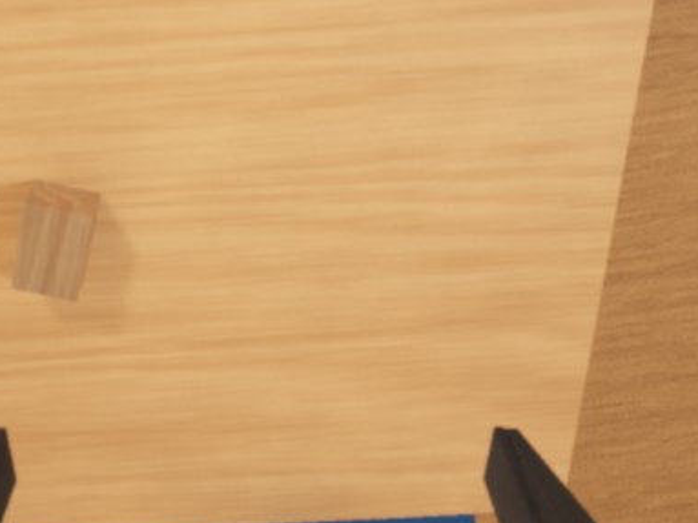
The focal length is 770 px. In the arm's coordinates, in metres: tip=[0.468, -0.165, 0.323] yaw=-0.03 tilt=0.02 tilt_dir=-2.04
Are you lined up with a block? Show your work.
Block: at (55, 239)
Going straight down, the gripper lands at: (256, 48)
Gap right in the image ≈ -0.092 m
Gap up in the image ≈ -0.083 m
Image right, in the arm's axes = (cos(yaw), sin(yaw)) = (cos(-0.03), sin(-0.03)) = (1.000, -0.030)
Image up, in the arm's axes = (-sin(yaw), cos(yaw)) = (0.030, 1.000)
Move = gap right × image right + gap up × image up = -0.092 × (1.000, -0.030) + (-0.083) × (0.030, 1.000) = (-0.094, -0.080) m
Target = tip + move = (0.468, -0.165) + (-0.094, -0.080) = (0.374, -0.245) m
Length of the move = √((-0.094)² + (-0.080)²) = 0.123 m
Lined up (within 0.02 m)? 0.123 ≥ 0.02, so no
